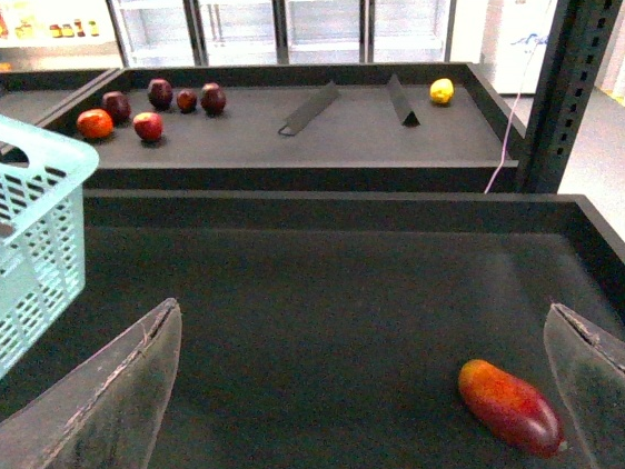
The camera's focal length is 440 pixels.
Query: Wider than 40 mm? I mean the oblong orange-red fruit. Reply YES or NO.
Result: YES.
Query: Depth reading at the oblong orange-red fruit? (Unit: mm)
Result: Approximately 468 mm.
